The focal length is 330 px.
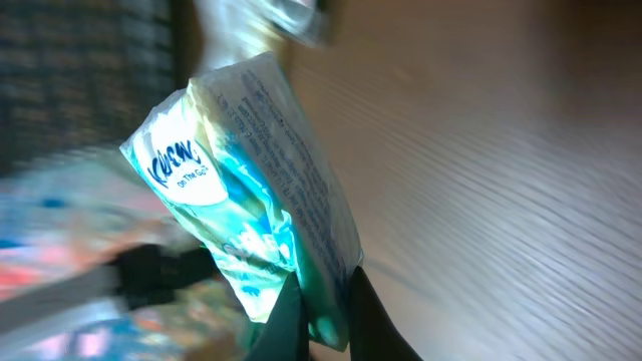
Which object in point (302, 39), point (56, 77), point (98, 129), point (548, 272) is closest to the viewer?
point (548, 272)

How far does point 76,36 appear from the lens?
1.318 feet

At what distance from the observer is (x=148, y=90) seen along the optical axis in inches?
19.40

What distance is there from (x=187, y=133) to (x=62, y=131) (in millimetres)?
492

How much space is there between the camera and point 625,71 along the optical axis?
0.12m

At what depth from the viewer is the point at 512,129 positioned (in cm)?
15.2

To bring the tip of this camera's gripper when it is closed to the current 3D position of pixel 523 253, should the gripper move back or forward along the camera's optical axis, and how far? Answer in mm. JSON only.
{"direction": "forward", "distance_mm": 64}

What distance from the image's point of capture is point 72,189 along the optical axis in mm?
899

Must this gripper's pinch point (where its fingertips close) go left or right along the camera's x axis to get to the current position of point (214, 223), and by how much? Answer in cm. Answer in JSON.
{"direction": "left", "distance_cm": 2.9}

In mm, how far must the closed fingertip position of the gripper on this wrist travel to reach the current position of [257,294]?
21

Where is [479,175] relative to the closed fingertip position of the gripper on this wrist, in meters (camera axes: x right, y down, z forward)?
(0.085, -0.036, 0.074)

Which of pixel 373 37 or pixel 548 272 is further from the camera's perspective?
pixel 373 37

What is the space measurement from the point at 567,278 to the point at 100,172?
106.7 cm

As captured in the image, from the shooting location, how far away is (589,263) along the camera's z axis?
13.8 cm

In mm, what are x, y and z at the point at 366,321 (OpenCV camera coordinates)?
(10, 29, 66)

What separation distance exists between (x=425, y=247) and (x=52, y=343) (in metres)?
0.46

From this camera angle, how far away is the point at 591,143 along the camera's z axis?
12.9 cm

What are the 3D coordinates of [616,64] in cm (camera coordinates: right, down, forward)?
(11.0, -4.2, 11.9)

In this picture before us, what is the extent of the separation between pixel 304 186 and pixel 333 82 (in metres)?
0.18

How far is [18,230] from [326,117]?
1035mm

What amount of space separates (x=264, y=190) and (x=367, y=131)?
0.16 metres

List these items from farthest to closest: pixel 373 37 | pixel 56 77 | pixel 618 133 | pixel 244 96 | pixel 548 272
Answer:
pixel 56 77 > pixel 373 37 > pixel 548 272 > pixel 618 133 > pixel 244 96

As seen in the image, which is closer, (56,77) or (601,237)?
(601,237)

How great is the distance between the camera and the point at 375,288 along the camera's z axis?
0.838 feet

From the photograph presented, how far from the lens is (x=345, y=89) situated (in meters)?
0.24

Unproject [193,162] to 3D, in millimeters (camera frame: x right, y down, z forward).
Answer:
(-32, -4, 83)

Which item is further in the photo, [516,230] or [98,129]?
[98,129]
